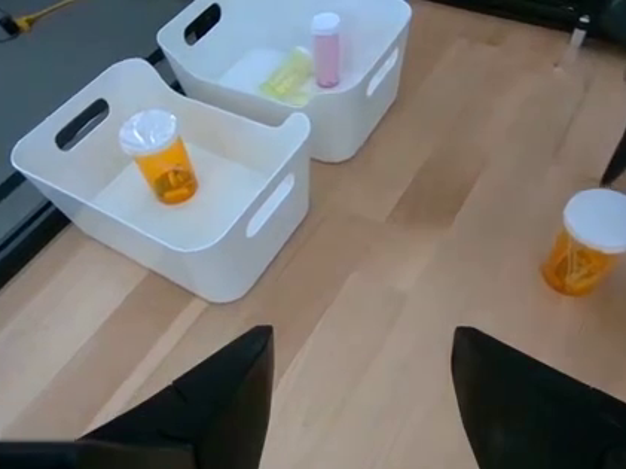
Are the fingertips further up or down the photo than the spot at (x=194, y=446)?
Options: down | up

up

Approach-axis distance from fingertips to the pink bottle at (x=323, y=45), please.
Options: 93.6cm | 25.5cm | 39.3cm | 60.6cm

39.3cm

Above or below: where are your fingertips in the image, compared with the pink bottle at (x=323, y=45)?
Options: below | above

below

